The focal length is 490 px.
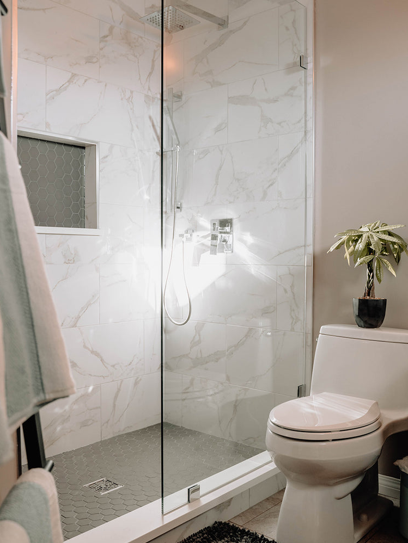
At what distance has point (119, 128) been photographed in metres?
2.99

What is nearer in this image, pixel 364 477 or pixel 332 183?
pixel 364 477

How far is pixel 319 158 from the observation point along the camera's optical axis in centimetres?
252

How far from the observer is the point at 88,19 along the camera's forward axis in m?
2.79

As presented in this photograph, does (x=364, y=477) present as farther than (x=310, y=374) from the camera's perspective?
No

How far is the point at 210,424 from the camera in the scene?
2.12 metres

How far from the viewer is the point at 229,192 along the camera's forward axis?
7.19 feet

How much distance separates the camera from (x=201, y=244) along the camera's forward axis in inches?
81.8

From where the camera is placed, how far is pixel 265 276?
7.71 ft

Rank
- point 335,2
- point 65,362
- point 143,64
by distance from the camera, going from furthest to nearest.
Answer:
point 143,64 → point 335,2 → point 65,362

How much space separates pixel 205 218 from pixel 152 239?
1.17 metres

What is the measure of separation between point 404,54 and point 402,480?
185 cm

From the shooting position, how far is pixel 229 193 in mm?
2195

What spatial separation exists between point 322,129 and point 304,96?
21cm

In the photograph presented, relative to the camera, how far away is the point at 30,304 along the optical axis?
77cm

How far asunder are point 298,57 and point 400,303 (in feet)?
4.39

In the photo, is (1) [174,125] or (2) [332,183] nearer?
(1) [174,125]

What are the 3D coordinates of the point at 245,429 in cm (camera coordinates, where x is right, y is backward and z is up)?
(19, -226, -73)

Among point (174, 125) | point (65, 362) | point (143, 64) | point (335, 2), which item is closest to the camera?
point (65, 362)

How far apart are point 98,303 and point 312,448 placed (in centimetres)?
160

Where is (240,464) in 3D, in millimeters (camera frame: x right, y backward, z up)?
(166, -2224, -880)

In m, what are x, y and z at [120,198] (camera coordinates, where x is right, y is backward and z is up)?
(-0.52, -3.01, 0.45)

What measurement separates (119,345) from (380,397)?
1.58 meters
